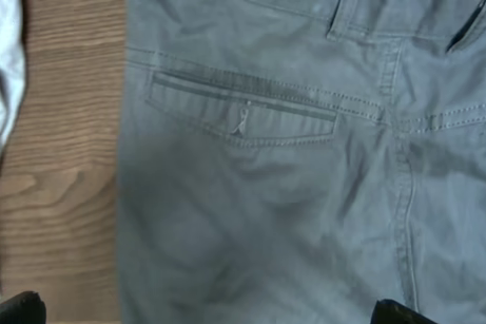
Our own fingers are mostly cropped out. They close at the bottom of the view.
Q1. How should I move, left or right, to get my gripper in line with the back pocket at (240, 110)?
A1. That's right.

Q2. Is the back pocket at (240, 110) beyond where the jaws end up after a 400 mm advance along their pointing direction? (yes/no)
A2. No.

